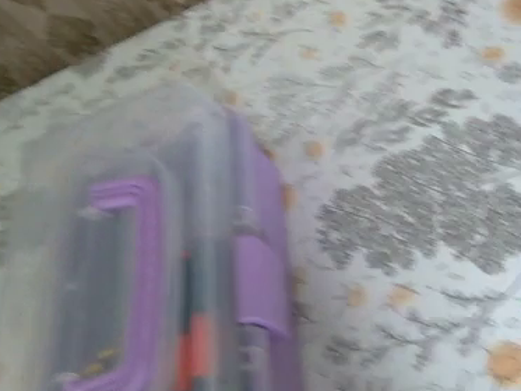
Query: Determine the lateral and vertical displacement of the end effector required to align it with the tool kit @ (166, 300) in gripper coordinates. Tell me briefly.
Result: You'd move 4.2 centimetres to the left and 12.4 centimetres down.
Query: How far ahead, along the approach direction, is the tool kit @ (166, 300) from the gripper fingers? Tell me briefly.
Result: Still 13.5 centimetres.
